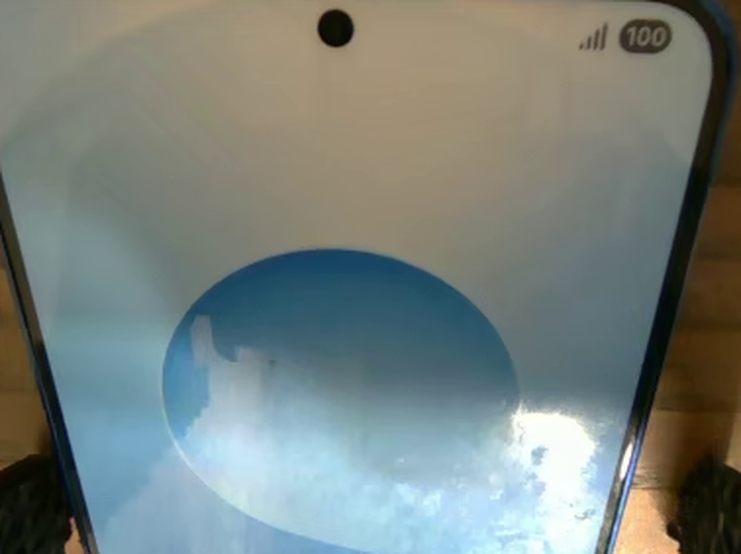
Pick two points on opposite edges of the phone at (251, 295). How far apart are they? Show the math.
True span ≈ 8.2 cm
Edge pixels: (16, 292), (676, 302)
Span in pixels = √((676 − 16)² + (302 − 292)²) = 660 px
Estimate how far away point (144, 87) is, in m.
0.07
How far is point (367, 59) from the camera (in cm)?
6.4
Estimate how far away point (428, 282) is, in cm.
7.5
